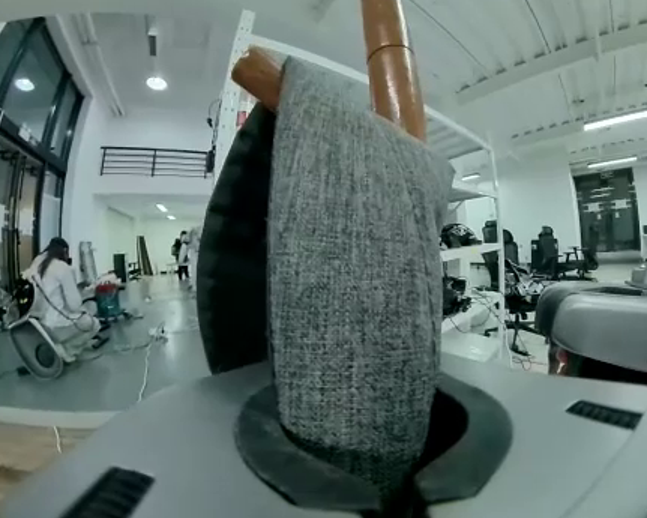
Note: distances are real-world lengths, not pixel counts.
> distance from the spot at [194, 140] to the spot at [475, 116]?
6.45 m
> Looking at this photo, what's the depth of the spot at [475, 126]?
2.64 m
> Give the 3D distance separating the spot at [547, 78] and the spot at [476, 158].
2.96 m
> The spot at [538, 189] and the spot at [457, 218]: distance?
3.76 m
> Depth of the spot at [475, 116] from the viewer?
2.39 m
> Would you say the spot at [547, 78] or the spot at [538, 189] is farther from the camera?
The spot at [538, 189]
